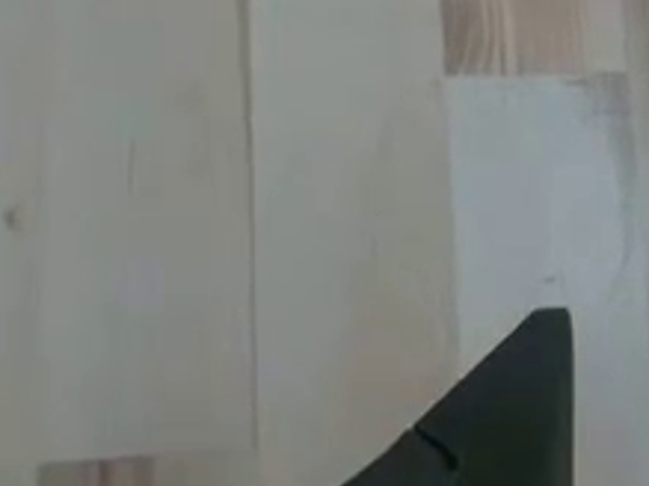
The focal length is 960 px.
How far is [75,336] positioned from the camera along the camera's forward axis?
0.22 metres

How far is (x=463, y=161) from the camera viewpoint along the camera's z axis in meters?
0.22

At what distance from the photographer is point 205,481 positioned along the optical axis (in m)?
0.21

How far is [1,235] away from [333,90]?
0.249 ft

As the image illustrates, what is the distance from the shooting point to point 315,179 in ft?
0.72

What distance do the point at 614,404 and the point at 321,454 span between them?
0.07 meters

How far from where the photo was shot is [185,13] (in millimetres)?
227

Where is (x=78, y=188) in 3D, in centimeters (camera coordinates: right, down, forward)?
(-5.1, -1.2, 22.3)

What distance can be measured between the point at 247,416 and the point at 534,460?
0.493ft

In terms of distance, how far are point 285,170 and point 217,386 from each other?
0.159ft

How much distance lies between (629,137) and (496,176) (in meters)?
0.03

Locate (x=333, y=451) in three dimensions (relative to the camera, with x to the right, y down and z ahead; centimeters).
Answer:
(0.3, 4.4, 21.3)

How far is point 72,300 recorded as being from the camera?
220 millimetres

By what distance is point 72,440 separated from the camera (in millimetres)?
217

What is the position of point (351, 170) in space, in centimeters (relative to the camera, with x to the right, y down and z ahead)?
(0.7, -1.6, 22.0)

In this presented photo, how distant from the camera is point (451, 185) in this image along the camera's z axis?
0.715ft

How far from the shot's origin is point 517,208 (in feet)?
0.71
